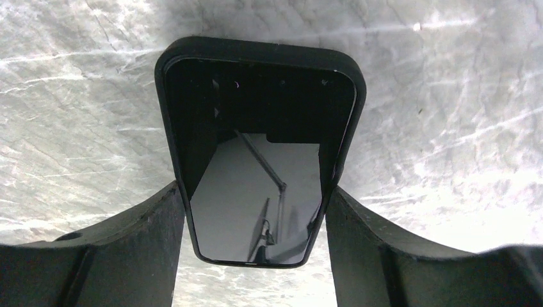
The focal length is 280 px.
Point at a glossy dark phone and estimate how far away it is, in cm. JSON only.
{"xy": [259, 116], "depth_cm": 11.0}
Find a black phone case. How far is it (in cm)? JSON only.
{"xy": [193, 47], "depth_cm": 9.5}
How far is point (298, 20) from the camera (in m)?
0.096
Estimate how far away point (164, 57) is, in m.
0.096
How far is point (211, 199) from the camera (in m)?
0.141
